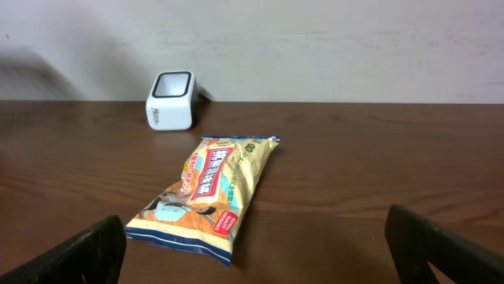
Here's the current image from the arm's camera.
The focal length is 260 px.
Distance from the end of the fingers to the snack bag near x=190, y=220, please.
About 176mm
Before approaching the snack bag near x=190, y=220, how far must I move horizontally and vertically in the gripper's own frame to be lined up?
60mm left, 107mm down
